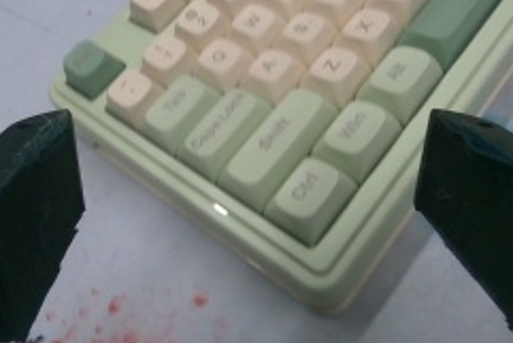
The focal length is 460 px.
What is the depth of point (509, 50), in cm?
14.5
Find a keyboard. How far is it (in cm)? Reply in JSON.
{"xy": [313, 24], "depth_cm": 15.8}
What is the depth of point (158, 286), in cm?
16.1
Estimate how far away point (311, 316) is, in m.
0.14
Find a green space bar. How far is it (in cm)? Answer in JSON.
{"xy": [450, 20], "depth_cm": 14.3}
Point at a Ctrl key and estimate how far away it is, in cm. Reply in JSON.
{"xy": [309, 203], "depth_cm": 12.6}
